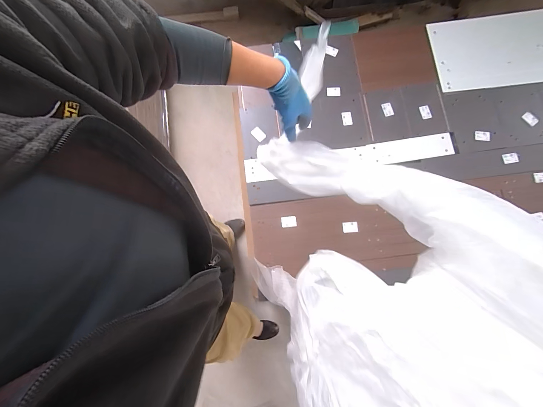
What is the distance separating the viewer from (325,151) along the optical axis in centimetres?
49.0

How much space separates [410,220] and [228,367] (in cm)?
136.1

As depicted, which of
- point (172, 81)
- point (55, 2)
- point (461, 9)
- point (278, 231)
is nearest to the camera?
point (55, 2)

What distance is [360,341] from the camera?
391 mm

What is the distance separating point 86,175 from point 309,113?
16.36 inches

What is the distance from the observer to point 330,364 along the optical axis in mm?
426

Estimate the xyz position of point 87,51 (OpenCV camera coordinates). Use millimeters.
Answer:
(-173, -143, 230)

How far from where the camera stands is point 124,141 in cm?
21.1

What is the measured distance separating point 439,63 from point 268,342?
5.501 feet

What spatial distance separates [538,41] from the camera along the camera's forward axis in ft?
3.951

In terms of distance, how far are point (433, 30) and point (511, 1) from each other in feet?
3.896

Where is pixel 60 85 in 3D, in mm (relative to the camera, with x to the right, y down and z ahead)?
(-153, -86, 177)

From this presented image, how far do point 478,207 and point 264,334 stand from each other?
3.824 ft

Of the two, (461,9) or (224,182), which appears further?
(461,9)

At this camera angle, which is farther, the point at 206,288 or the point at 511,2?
the point at 511,2

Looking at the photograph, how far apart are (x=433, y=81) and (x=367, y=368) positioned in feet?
4.227

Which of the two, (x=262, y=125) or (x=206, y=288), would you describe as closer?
(x=206, y=288)

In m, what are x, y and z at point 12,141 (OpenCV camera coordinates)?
(-0.147, -0.035, 0.139)

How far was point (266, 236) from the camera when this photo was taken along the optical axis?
104.4cm

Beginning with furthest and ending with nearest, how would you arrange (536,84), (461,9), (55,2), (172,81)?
(461,9) → (536,84) → (172,81) → (55,2)

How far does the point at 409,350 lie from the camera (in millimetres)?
353

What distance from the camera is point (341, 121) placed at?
1.124 m

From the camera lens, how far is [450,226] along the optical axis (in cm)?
34.3
